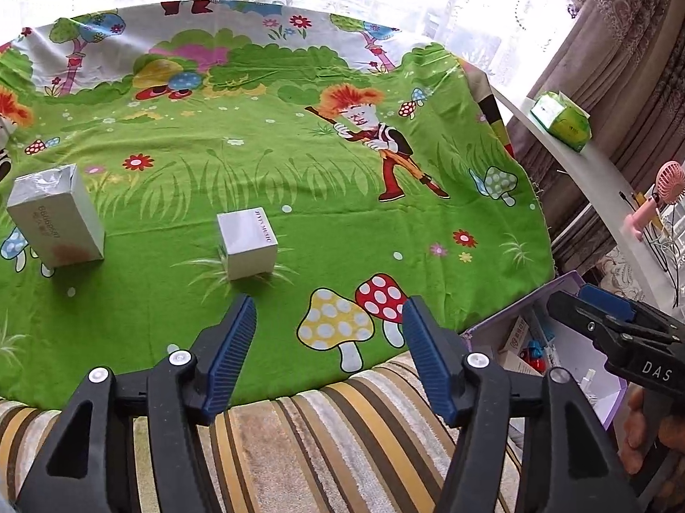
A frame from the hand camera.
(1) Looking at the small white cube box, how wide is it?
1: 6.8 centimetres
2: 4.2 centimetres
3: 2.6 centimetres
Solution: 2
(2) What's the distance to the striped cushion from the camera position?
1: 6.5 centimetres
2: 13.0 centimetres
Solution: 2
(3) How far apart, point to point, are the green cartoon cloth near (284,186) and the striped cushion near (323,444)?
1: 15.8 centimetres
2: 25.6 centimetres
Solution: 2
